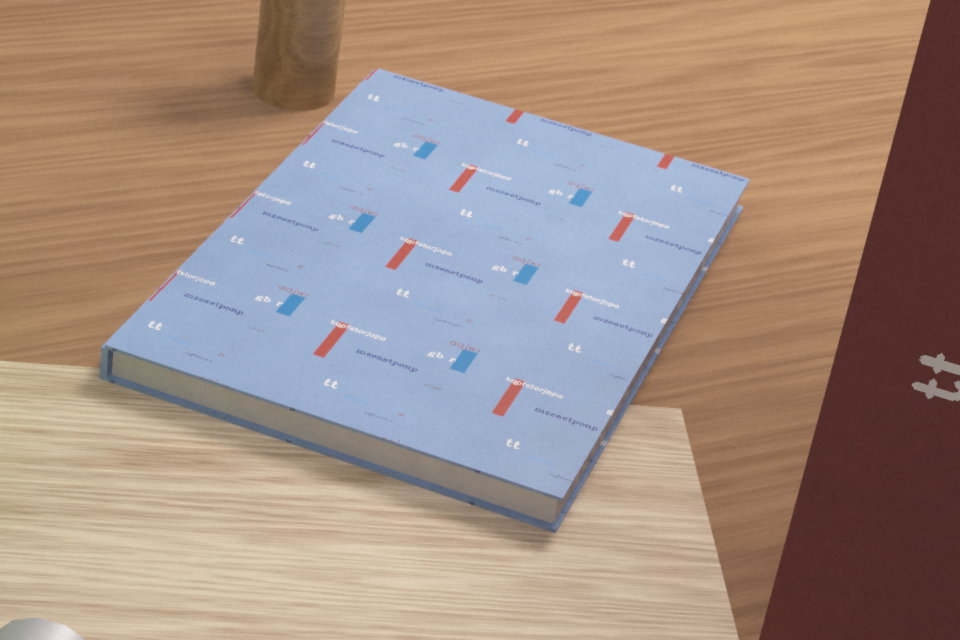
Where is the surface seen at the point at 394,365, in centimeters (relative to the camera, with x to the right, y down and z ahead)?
(-2.2, 1.2, 61.2)

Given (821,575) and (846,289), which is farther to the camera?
(846,289)

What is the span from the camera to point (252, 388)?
1.949ft

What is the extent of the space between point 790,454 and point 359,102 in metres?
0.192

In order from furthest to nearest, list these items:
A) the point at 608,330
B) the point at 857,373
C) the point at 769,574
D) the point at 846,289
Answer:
the point at 846,289
the point at 608,330
the point at 769,574
the point at 857,373

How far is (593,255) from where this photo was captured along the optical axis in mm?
672

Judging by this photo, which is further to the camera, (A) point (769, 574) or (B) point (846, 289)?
(B) point (846, 289)

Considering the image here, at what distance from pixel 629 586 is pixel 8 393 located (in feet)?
0.544

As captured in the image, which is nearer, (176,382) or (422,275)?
(176,382)

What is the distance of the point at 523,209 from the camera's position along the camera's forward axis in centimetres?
68.9

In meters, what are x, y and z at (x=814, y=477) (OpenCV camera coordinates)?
(0.069, 0.033, 0.483)

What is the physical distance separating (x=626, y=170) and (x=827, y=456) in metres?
0.251

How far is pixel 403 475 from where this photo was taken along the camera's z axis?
589mm

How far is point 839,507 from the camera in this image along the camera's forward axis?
48.4 centimetres

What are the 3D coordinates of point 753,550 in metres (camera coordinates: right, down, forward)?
(0.069, 0.058, 0.586)

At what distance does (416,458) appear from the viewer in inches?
23.08

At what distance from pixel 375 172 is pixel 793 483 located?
6.49 inches

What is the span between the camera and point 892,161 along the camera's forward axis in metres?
0.443

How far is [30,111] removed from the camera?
72.0 cm

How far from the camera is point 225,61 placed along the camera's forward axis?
76.5 centimetres

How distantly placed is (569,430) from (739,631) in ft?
0.237

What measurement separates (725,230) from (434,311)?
121 millimetres

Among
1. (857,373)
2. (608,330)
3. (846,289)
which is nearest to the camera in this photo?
(857,373)
